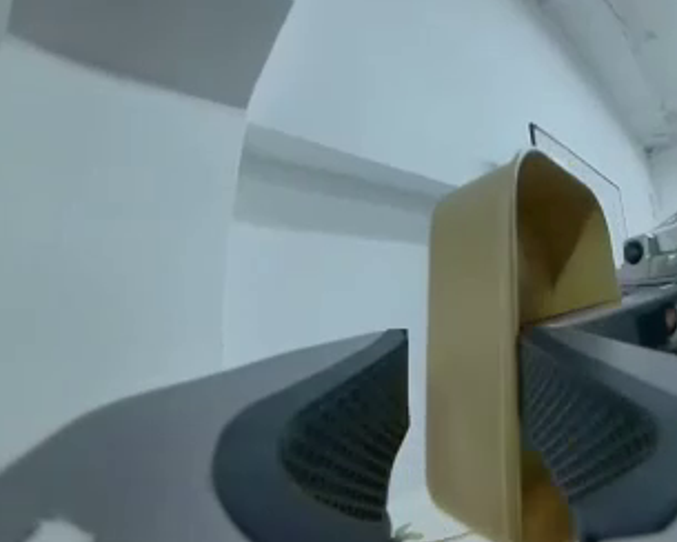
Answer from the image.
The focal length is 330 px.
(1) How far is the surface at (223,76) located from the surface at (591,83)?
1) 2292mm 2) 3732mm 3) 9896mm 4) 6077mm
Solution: 1) 2292mm
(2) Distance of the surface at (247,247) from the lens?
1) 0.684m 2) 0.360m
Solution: 1) 0.684m
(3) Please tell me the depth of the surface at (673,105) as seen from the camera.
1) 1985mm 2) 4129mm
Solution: 1) 1985mm
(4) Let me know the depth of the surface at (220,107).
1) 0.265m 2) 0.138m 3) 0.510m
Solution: 3) 0.510m
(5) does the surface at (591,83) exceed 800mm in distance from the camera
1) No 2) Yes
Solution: 2) Yes
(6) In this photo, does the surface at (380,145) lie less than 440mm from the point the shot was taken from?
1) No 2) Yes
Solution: 1) No
